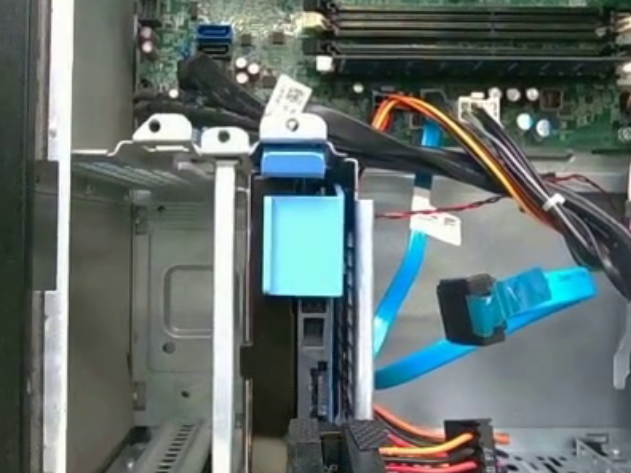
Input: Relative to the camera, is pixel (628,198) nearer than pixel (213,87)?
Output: nope
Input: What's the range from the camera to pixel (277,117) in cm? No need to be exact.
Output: 16 cm
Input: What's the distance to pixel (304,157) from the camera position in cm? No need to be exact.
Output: 16 cm
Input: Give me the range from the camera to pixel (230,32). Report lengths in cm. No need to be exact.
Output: 30 cm
